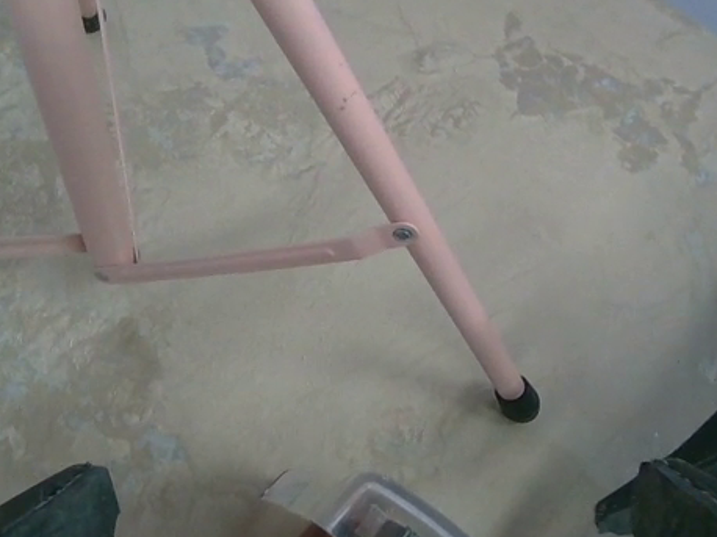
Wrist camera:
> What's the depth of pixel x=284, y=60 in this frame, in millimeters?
Somewhere near 424 mm.
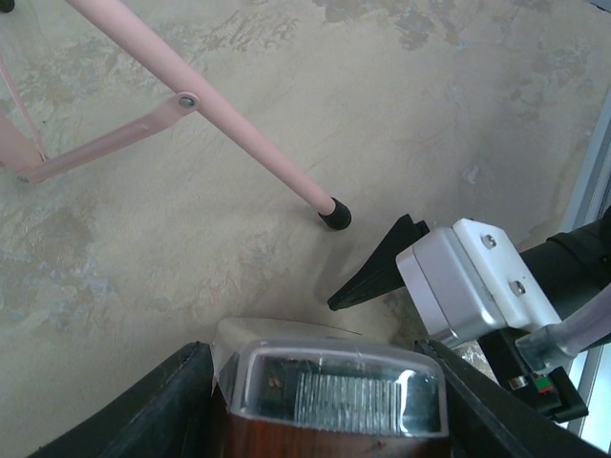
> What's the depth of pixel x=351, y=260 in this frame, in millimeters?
Somewhere near 282 mm.
